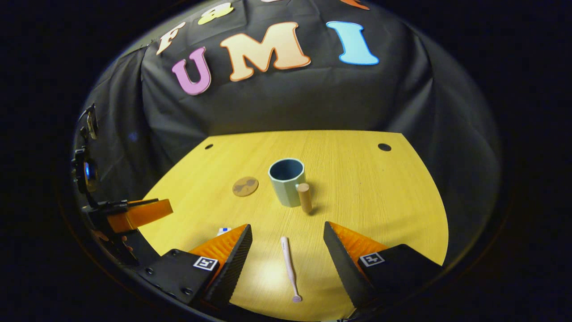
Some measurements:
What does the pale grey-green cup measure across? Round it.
Around 6 centimetres, I'd say.

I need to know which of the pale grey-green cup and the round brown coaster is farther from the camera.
The round brown coaster is the more distant one.

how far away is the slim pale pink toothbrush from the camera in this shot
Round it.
The depth is 19 centimetres.

